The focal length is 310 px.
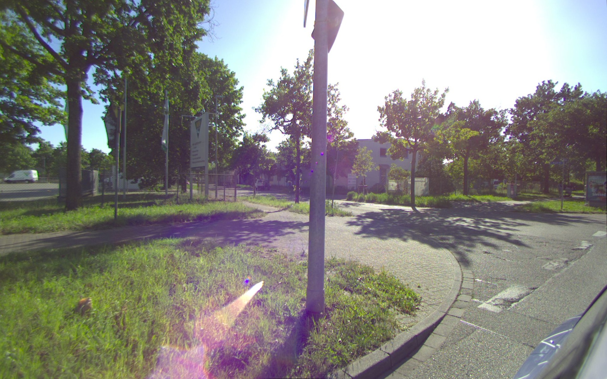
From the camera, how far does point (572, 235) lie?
9239 mm

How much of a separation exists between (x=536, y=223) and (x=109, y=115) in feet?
69.3

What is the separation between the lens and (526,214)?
48.4 ft

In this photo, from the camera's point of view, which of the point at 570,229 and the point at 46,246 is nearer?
the point at 46,246

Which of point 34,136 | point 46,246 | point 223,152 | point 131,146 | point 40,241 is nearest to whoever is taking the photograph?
point 46,246

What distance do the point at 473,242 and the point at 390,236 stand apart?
2.06 metres

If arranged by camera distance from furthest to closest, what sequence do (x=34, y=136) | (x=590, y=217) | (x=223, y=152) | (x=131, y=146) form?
(x=223, y=152) → (x=131, y=146) → (x=590, y=217) → (x=34, y=136)

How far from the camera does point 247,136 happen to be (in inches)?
931

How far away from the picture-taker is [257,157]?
22.9 meters

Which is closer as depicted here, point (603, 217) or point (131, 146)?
point (603, 217)

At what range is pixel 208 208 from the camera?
39.2 feet

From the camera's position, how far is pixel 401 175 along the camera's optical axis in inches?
1093

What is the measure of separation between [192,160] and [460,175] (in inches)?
1282

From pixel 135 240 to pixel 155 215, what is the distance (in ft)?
10.8

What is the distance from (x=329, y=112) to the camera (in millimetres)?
3220

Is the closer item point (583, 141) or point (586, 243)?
point (586, 243)

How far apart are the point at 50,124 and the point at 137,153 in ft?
22.7

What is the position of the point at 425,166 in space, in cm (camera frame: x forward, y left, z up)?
(3370, -1351, 197)

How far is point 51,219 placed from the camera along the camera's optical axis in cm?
810

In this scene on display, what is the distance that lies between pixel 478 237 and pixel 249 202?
13.3m

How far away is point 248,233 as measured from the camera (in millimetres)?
7938

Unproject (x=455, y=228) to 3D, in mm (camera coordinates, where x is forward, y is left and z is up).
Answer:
(10410, -5159, -1371)

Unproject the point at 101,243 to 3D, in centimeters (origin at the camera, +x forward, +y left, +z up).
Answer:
(590, 373, -104)
